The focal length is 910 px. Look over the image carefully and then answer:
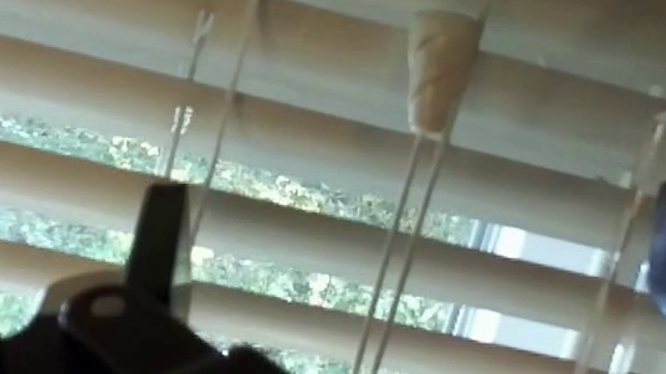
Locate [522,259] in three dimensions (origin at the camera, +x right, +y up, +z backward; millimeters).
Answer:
(42, -16, -214)

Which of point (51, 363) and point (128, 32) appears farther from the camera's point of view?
point (128, 32)

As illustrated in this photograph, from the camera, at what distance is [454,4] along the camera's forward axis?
185 millimetres

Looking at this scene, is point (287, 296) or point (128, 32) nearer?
point (128, 32)

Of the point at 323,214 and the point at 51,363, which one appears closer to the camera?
the point at 51,363

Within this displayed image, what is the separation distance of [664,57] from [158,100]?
0.349 feet

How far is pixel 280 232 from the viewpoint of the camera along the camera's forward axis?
20.0 centimetres

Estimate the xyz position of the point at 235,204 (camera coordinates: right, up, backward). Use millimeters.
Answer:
(-21, -4, -195)

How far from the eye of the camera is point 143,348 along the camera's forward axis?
0.108 m

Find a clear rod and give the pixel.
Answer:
[641,200]

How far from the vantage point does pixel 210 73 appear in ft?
0.599

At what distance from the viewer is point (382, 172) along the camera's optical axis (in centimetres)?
19.8

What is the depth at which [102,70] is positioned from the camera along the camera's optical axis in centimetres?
17.9

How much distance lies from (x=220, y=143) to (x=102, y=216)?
29mm

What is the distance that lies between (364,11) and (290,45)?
1.6cm

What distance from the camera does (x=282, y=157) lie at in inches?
7.59

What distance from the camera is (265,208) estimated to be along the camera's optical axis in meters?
0.197
